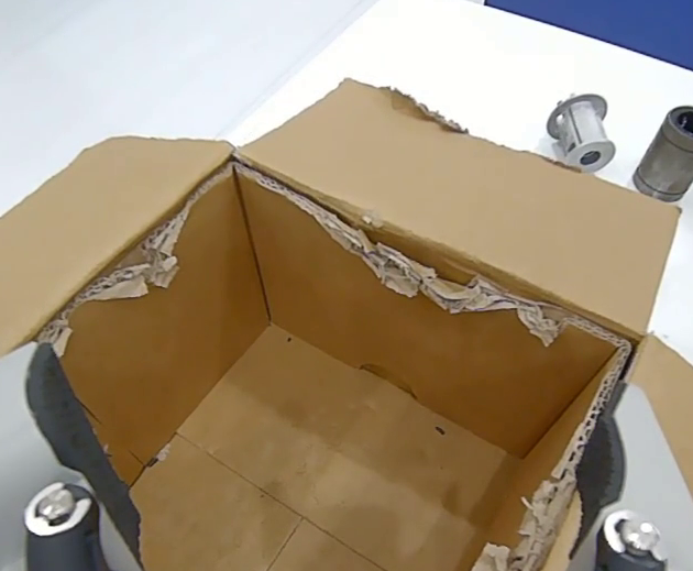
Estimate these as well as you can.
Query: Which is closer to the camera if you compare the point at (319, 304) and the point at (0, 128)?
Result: The point at (319, 304).
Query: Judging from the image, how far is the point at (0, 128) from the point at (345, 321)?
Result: 177.1 cm.
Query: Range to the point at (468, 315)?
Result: 27.4 cm.
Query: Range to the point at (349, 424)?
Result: 36.8 cm.
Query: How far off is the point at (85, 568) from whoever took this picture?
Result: 6.7 cm.
